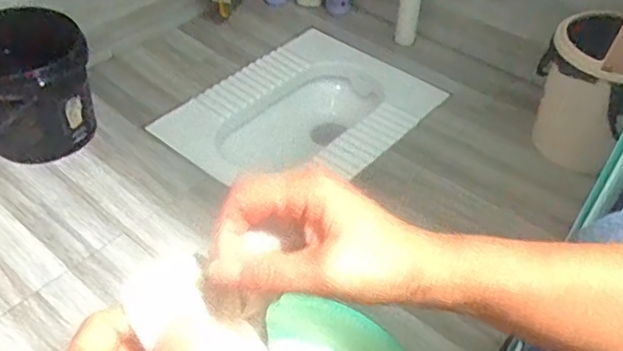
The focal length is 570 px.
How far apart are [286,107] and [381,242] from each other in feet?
3.658

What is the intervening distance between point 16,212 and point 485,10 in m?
1.103

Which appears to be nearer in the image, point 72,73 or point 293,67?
point 72,73

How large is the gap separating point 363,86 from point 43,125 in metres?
0.749

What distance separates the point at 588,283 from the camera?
0.298 meters

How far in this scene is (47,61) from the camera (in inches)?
40.83

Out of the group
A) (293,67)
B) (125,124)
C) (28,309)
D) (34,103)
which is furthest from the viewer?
(293,67)

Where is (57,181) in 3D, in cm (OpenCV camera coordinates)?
(-48.3, 1.1, 109.0)

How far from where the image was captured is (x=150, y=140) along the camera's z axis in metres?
1.190

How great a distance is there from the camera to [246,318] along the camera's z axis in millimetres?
321

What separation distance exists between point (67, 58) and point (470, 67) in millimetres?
939

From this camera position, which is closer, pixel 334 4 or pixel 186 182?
pixel 186 182

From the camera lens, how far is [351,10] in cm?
153.2

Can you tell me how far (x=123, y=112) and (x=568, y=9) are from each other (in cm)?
100.8

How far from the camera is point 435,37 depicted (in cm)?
146.0

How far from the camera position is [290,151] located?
1368 mm

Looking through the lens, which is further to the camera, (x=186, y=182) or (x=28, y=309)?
(x=186, y=182)

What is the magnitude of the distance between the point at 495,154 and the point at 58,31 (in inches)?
34.38

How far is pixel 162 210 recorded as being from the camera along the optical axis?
1.051 metres

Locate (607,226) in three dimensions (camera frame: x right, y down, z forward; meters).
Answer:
(0.206, 0.035, 0.399)

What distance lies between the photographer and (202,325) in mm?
302

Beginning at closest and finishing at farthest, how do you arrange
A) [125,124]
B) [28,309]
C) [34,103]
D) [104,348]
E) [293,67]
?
1. [104,348]
2. [28,309]
3. [34,103]
4. [125,124]
5. [293,67]

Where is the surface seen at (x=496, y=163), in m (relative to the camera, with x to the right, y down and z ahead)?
(0.373, -0.025, 1.159)
